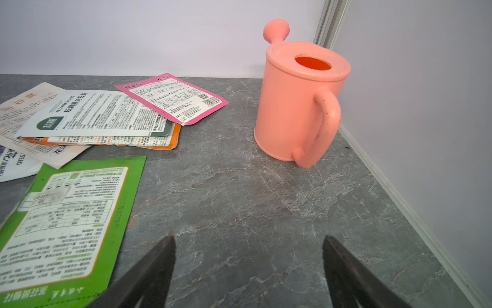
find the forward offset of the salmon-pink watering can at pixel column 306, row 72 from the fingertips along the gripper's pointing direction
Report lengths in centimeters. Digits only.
12.1
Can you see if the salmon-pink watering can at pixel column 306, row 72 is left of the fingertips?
no
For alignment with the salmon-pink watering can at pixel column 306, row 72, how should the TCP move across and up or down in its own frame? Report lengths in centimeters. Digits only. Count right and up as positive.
5.7, 7.6
